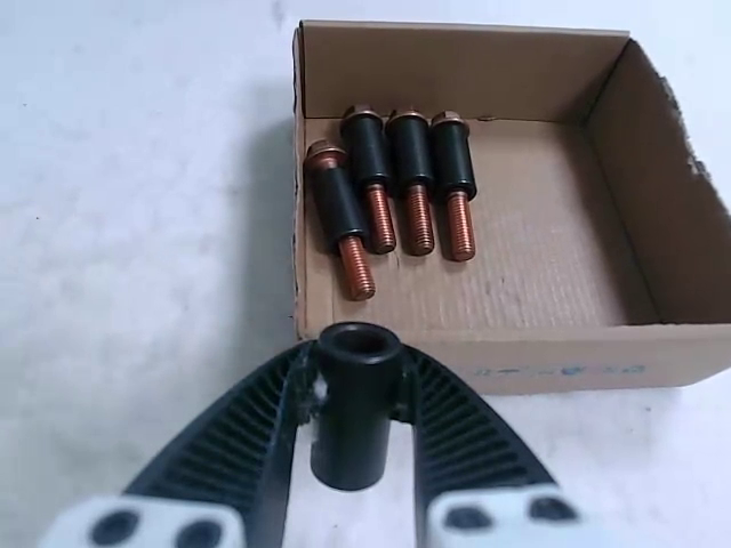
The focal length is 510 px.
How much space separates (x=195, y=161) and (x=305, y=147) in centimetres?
5.0

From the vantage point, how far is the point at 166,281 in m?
0.21

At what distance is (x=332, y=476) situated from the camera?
0.13 meters

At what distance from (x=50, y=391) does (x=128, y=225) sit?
0.07 metres

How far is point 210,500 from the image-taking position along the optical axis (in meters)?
0.08

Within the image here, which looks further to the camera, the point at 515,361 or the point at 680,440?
the point at 680,440

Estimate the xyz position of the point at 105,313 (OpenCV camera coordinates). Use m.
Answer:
(-0.103, 0.015, 0.197)

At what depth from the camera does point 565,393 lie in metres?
0.20

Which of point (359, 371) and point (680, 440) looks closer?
point (359, 371)

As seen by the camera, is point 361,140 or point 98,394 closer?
point 98,394

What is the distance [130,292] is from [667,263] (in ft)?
0.71

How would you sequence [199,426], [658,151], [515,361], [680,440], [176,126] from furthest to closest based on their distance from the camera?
[176,126] > [658,151] > [680,440] > [515,361] > [199,426]

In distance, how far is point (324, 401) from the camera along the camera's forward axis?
0.12 metres

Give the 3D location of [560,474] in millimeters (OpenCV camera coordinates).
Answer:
(64, 69, 180)

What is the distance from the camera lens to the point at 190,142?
0.24 m

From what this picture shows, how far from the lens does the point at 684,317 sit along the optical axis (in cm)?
20.3

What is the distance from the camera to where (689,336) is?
156 mm

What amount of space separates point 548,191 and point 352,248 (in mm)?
103

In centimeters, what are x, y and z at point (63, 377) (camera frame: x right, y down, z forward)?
(-11.1, 3.7, 18.4)

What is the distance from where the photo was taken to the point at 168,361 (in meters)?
0.19

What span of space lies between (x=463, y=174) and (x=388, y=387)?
0.13 meters

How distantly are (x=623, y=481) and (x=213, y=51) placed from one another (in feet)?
0.90

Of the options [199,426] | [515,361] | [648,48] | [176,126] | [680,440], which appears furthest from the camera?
[648,48]
